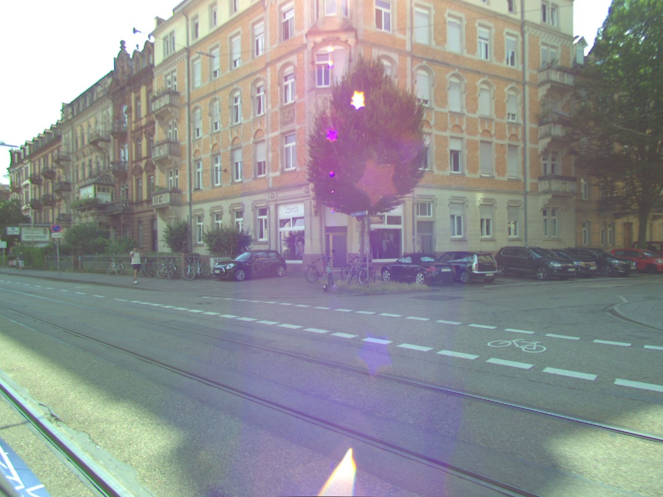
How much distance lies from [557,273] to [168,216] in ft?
92.6

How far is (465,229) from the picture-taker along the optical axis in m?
26.4

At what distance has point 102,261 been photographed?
28728 millimetres

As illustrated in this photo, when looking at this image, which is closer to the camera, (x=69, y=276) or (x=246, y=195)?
(x=246, y=195)

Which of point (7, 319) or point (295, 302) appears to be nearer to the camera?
point (7, 319)

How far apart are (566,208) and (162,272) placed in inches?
1094

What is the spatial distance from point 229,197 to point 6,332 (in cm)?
2090

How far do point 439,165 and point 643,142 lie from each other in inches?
455

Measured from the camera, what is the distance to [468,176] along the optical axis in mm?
26495

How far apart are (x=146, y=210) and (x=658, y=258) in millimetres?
38126

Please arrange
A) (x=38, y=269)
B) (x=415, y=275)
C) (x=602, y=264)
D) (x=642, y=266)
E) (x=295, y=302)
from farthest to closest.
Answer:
1. (x=38, y=269)
2. (x=642, y=266)
3. (x=602, y=264)
4. (x=415, y=275)
5. (x=295, y=302)

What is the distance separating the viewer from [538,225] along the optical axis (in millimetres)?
29246

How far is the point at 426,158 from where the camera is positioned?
16804 mm

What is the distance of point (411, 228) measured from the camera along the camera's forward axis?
2421cm

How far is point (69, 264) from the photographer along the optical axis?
1284 inches

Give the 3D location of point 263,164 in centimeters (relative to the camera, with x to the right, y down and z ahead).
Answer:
(-434, -522, 2630)

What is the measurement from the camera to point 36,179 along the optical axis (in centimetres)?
6048

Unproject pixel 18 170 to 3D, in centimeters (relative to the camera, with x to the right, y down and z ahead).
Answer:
(-5139, -1248, 6768)

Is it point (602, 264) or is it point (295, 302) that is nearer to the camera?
point (295, 302)

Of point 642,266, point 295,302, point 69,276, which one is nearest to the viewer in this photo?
point 295,302

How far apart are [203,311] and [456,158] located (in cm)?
2261

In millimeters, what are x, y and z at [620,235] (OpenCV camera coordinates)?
(23756, -1037, 34024)

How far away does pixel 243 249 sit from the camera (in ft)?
77.4
